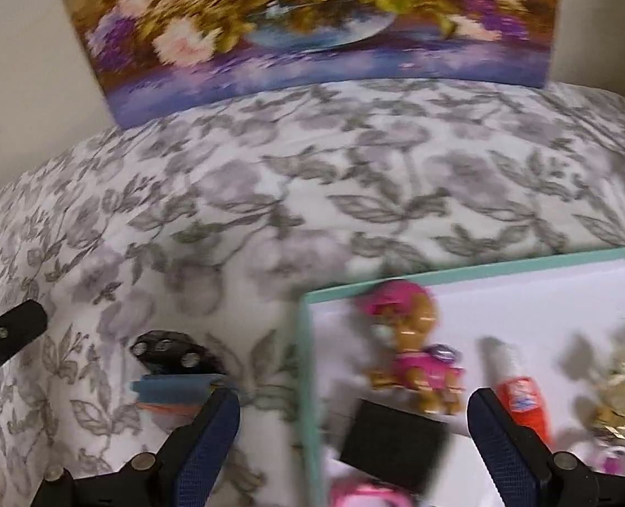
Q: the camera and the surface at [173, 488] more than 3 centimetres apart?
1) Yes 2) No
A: 1
